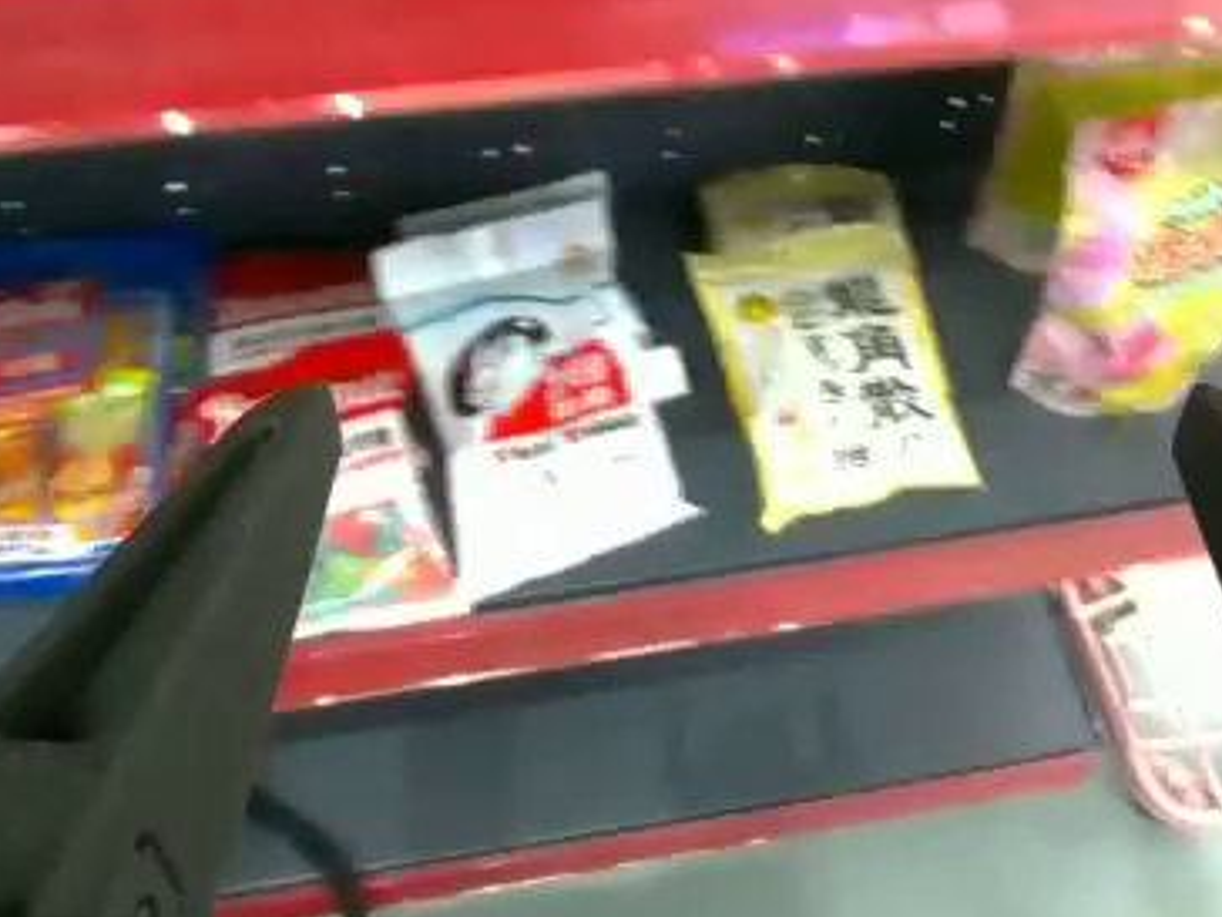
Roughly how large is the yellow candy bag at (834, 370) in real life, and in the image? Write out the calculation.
Actual size: about 13.5 cm
Edges: (732, 400), (936, 342)
Size in the image = sqrt((936 - 732)^2 + (400 - 342)^2) = 212 px
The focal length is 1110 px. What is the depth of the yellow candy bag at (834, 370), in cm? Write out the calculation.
Distance = focal length * actual size / size in the image = 1110 * 13.5 / 212 = 70.7 cm
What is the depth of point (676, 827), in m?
0.952
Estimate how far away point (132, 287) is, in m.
0.674
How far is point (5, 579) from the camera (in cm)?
58.8
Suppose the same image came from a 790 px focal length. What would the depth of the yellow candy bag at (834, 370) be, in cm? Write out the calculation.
Distance = focal length * actual size / size in the image = 790 * 13.5 / 212 = 50.3 cm
